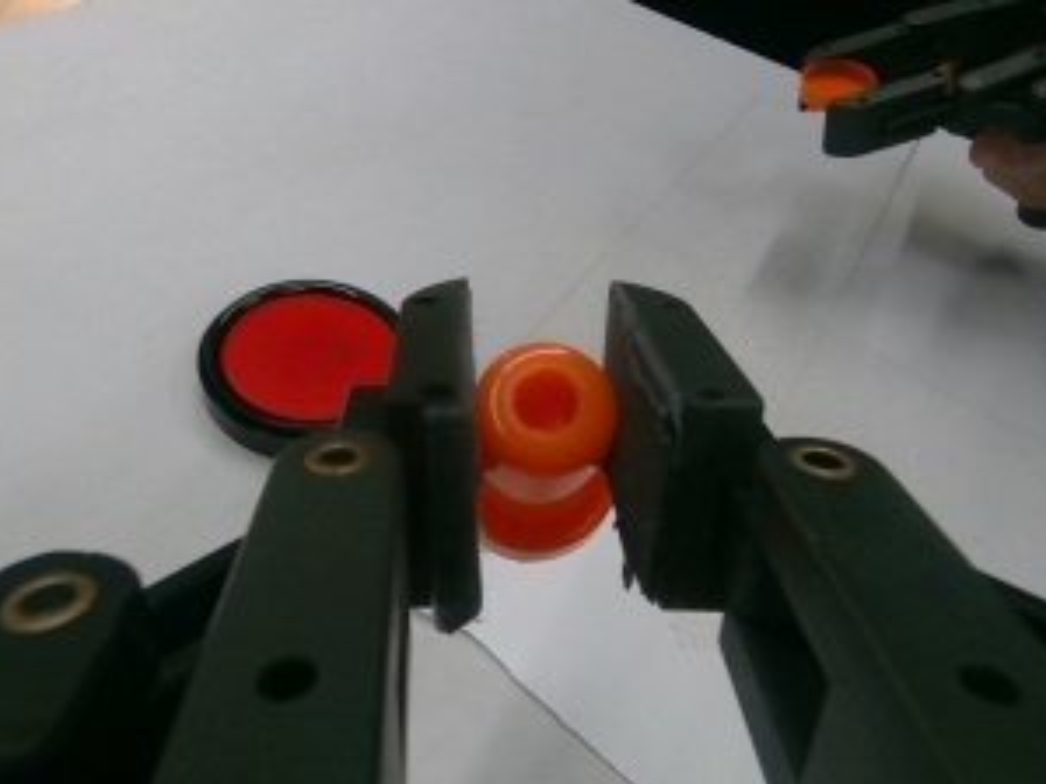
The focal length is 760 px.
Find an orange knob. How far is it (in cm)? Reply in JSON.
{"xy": [543, 393], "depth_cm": 9.6}
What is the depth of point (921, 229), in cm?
38.2
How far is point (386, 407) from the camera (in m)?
0.077
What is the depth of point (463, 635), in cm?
19.9
